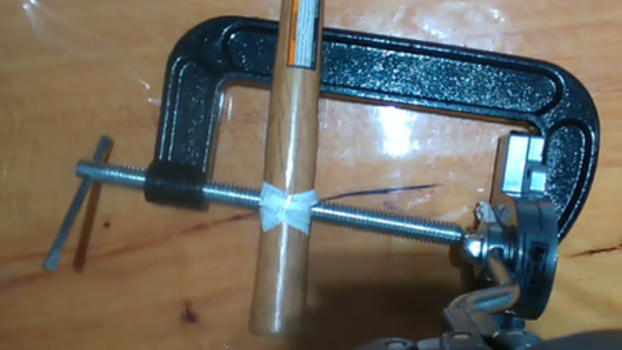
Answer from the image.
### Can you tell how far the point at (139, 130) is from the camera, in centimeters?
The depth is 44.8 cm.

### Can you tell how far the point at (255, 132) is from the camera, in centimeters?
The depth is 44.2 cm.

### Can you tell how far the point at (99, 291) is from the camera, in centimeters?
The depth is 45.2 cm.

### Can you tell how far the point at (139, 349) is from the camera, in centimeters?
The depth is 45.0 cm.

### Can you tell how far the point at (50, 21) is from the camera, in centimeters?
The depth is 45.3 cm.

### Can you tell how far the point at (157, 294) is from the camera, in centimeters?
The depth is 44.9 cm.

